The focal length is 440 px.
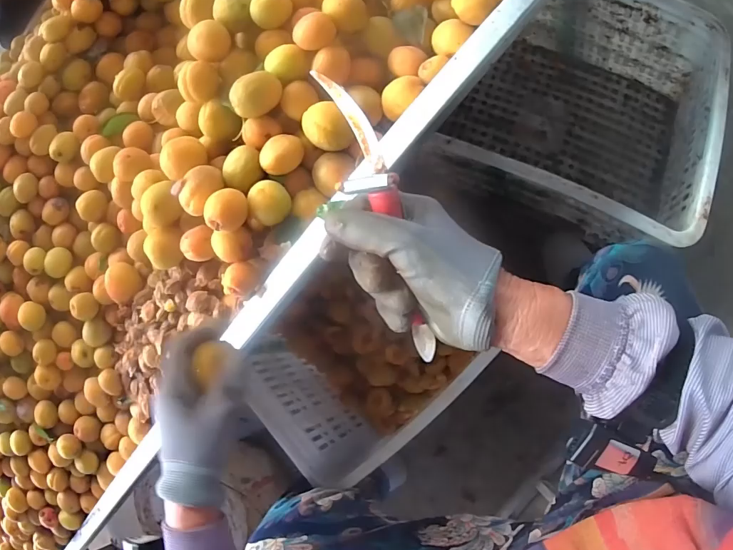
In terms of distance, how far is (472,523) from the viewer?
1.511 feet

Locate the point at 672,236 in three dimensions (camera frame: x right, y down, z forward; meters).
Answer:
(0.357, -0.049, 0.415)

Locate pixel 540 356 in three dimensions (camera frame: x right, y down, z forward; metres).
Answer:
(0.107, 0.048, 0.248)

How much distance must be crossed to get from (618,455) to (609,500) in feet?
0.431

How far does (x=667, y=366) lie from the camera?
0.215 m

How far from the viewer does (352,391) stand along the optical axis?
789mm

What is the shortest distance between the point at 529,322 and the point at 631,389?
77mm

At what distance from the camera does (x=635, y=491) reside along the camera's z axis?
0.298 meters

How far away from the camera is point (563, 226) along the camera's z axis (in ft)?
2.421

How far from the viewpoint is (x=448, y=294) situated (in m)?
0.239

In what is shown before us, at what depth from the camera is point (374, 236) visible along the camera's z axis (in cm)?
24.6

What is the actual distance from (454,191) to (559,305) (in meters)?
0.603

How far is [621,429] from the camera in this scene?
23.8cm

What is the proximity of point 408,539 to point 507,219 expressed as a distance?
0.595 meters

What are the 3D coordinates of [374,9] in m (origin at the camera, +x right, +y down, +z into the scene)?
(0.016, -0.264, 0.379)

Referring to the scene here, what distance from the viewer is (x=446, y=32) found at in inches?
14.23
